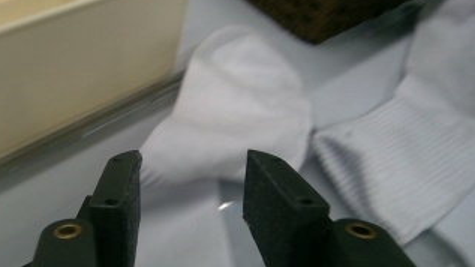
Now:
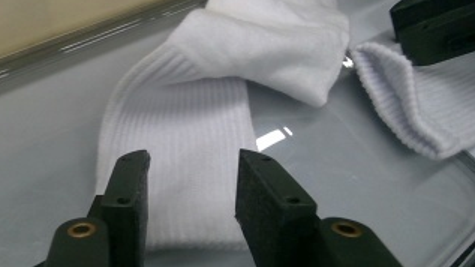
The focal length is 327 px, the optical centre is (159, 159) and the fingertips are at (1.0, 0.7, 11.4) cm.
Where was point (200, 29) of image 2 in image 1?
[164, 144]
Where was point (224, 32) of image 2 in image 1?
[186, 144]
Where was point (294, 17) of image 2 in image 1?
[257, 107]
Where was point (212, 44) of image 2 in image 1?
[175, 157]
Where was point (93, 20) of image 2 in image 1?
[76, 117]
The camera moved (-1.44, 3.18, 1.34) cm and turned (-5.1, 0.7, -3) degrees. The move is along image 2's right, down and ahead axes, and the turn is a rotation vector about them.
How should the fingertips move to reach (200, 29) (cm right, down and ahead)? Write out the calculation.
Match in image 1: (164, 144)
Lens distortion: small
Without the rotation = (164, 144) rotated by (5.1, -0.7, 3) degrees = (162, 115)
Shift in y = 115 − 29 = 86 px
Pixels from centre = 115 − 159 = -44 px
Depth = (focal length × move down − pixels from centre × move ahead) ÷ shift = (327 × 3.18 − (-44) × 1.34) ÷ 86 = (1039.86 − (-58.96)) ÷ 86 = 1098.82 ÷ 86 = 12.8 cm
Right of the camera = (x − centre x) × depth ÷ focal length = (200 − 159) × 12.8 ÷ 327 = 1.6 cm
Down from the camera = (y − centre y) × depth ÷ focal length = (29 − 159) × 12.8 ÷ 327 = -5.1 cm
Offset = (right, down, depth) − fingertips = (1.6, -5.1, 12.8) − (1.0, 0.7, 11.4) = (0.6, -5.8, 1.4) cm
Is that point where the fingertips would close? no
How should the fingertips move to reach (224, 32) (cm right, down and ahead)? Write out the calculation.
Match in image 1: (186, 144)
Lens distortion: small
Without the rotation = (186, 144) rotated by (5.1, -0.7, 3) degrees = (184, 116)
Shift in y = 116 − 32 = 84 px
Pixels from centre = 116 − 159 = -43 px
Depth = (focal length × move down − pixels from centre × move ahead) ÷ shift = (327 × 3.18 − (-43) × 1.34) ÷ 84 = (1039.86 − (-57.62)) ÷ 84 = 1097.48 ÷ 84 = 13.1 cm
Right of the camera = (x − centre x) × depth ÷ focal length = (224 − 159) × 13.1 ÷ 327 = 2.6 cm
Down from the camera = (y − centre y) × depth ÷ focal length = (32 − 159) × 13.1 ÷ 327 = -5.1 cm
Offset = (right, down, depth) − fingertips = (2.6, -5.1, 13.1) − (1.0, 0.7, 11.4) = (1.6, -5.8, 1.7) cm
Is that point where the fingertips would close? no
